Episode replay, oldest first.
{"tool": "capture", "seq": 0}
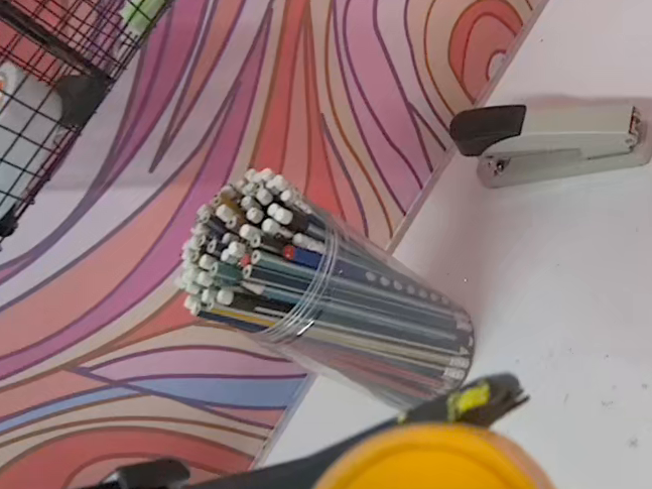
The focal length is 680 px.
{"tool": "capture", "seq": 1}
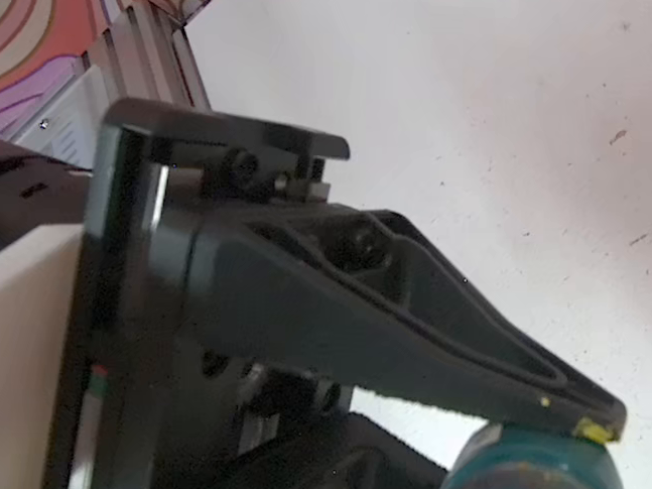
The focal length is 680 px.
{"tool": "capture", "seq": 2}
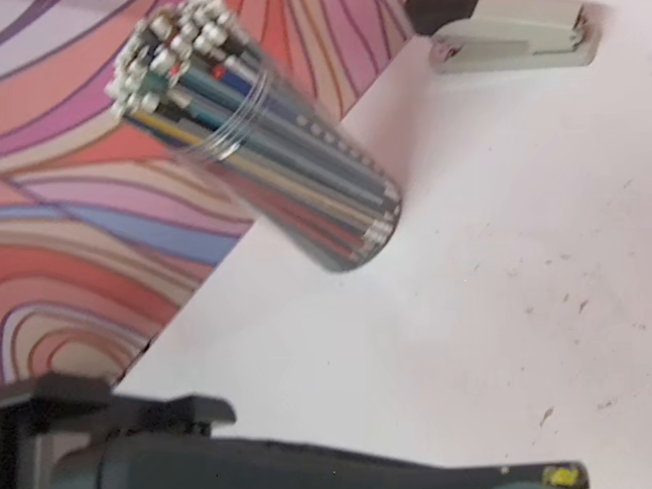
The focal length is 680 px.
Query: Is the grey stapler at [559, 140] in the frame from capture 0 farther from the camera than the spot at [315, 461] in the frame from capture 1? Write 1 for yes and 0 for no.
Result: 1
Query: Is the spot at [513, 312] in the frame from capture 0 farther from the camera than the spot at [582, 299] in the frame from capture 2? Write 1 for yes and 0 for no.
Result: 1
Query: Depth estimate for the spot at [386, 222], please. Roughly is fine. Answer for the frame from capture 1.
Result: about 0.16 meters
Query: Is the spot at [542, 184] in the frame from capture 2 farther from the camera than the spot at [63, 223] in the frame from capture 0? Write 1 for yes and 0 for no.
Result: 0
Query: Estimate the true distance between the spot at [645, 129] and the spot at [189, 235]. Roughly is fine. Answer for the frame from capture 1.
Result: about 0.28 meters
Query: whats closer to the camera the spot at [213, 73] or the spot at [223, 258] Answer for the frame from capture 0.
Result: the spot at [223, 258]
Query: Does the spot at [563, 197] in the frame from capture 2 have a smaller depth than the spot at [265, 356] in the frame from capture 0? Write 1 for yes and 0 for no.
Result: 1
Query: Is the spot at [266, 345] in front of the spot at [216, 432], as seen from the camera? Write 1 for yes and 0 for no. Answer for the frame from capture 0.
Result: 1
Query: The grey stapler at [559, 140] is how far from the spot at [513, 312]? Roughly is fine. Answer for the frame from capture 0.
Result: about 0.12 meters
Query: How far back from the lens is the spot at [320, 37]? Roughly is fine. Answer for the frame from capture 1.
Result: about 0.51 meters
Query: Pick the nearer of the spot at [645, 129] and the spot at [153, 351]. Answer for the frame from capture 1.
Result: the spot at [153, 351]
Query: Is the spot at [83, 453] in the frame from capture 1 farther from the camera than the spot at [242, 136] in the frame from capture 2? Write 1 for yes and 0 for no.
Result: 0
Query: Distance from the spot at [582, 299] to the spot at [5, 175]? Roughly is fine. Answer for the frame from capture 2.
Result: about 0.45 meters
